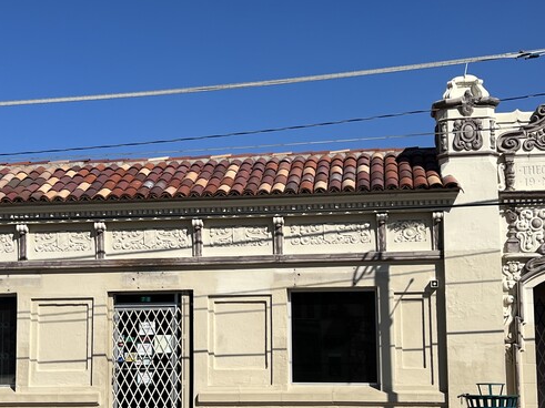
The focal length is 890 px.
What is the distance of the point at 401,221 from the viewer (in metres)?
14.7

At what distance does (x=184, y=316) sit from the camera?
1490 centimetres

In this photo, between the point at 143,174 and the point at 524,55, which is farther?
the point at 143,174

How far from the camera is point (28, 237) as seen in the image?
1523 centimetres

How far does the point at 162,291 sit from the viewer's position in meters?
14.9

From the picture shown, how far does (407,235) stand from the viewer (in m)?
14.7

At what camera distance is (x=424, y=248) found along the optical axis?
577 inches

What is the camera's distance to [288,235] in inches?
584

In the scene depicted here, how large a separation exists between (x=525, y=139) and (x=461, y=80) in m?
1.43

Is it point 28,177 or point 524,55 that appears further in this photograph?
point 28,177

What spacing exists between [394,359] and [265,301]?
2.30 m

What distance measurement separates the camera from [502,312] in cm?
1430

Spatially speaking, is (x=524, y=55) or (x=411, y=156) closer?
(x=524, y=55)

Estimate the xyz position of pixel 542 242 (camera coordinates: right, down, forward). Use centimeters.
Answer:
(435, 62, 1452)

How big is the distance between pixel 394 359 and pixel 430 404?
0.89 m

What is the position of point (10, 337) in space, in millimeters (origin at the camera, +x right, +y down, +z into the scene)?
(-4518, 2304, 15234)

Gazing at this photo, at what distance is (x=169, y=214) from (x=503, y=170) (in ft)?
18.3

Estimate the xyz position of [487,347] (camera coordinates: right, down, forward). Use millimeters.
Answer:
(3434, 2294, 14252)

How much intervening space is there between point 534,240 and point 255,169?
496 centimetres

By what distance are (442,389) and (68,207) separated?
22.6 ft

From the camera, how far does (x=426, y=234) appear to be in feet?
48.2
